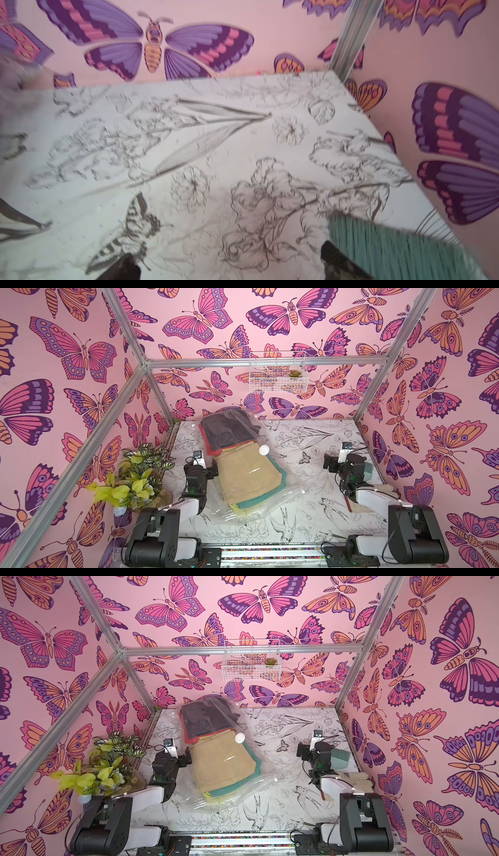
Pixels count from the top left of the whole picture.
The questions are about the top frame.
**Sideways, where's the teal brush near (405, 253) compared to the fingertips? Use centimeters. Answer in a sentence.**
In the left-right direction, the teal brush near (405, 253) is displaced from the claw by 17.8 centimeters right.

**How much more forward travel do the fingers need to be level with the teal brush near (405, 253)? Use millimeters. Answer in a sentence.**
The forward distance from the fingertips along the approach axis to the teal brush near (405, 253) is 72 millimeters.

